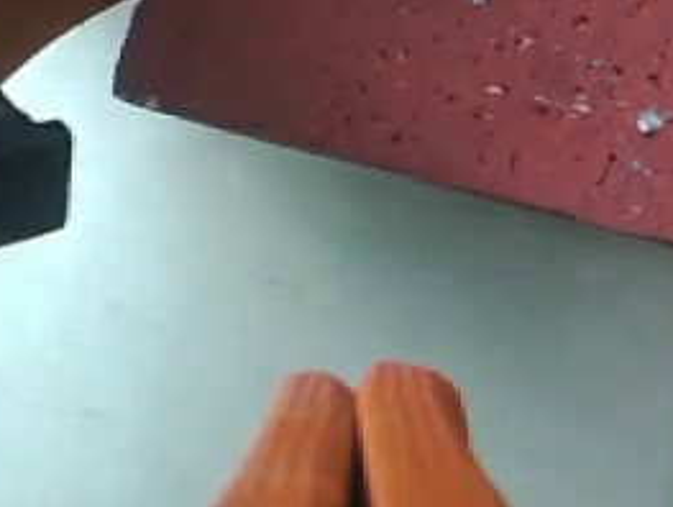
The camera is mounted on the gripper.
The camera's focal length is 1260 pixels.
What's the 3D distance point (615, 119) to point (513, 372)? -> 2.9 in
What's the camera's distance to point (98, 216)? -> 12.9 in
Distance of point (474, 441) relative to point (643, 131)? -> 3.5 in
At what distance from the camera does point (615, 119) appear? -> 9.0 in
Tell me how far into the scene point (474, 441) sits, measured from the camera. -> 11.2 in
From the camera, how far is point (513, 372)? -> 11.1 in
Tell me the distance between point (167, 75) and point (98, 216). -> 2.8 in
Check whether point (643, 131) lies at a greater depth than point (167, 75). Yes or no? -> No
